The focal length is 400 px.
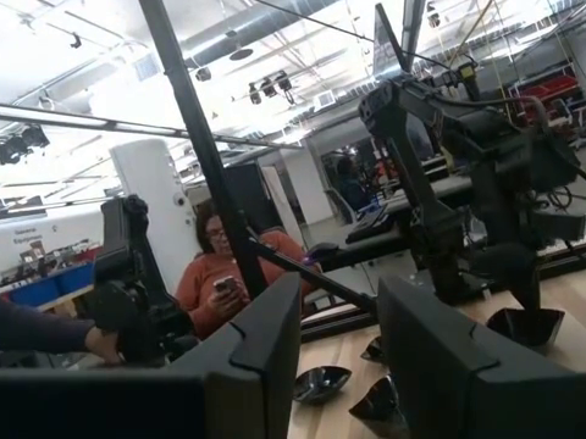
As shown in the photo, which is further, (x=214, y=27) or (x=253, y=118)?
(x=253, y=118)

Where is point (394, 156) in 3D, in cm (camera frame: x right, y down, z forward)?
(18.2, -11.2, 71.0)

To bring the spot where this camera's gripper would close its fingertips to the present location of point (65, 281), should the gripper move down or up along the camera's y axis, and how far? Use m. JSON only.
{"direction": "down", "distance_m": 0.387}

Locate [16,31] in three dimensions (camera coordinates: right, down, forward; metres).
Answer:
(-1.939, -1.324, 2.835)

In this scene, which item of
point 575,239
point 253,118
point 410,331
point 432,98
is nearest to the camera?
point 410,331

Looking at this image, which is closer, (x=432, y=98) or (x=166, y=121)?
(x=432, y=98)

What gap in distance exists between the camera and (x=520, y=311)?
20.09 inches

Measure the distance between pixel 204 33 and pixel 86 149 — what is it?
65.91 inches

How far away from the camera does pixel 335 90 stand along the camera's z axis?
15.193 feet

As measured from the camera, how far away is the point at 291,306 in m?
0.085

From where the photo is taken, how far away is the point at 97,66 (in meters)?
3.526

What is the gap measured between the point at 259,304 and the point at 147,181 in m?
3.643

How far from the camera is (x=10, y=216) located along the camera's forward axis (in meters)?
3.774

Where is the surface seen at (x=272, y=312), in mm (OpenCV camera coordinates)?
(-4, 19, 80)

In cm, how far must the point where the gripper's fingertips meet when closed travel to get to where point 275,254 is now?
70.9

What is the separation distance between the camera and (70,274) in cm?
266.5

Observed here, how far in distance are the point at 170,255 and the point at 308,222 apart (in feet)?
5.844

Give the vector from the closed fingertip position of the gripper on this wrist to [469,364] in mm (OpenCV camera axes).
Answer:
(14, 3, -48)

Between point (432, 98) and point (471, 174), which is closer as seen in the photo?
point (471, 174)

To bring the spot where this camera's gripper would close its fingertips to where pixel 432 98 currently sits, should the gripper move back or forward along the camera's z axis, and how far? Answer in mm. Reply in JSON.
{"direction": "forward", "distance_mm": 475}

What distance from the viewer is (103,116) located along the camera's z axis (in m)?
3.713

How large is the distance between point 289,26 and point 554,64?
2.852 meters

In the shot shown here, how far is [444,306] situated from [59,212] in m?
4.585

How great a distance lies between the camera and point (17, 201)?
12.811 ft

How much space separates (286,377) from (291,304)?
0.048 feet

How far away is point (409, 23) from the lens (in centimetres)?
374.6

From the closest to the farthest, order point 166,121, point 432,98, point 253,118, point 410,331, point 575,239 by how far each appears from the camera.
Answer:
point 410,331 < point 575,239 < point 432,98 < point 166,121 < point 253,118
